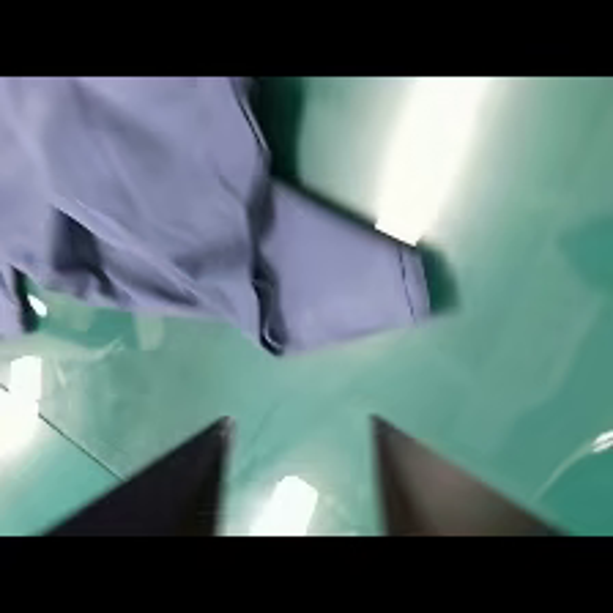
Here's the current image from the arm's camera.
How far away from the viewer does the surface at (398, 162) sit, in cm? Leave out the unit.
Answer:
29.7
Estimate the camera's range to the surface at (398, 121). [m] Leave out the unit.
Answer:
0.291
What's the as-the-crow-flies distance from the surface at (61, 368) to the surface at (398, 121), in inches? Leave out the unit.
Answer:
12.9
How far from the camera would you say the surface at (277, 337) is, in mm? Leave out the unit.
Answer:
357
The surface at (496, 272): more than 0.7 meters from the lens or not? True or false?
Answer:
false
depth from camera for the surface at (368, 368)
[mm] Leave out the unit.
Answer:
341
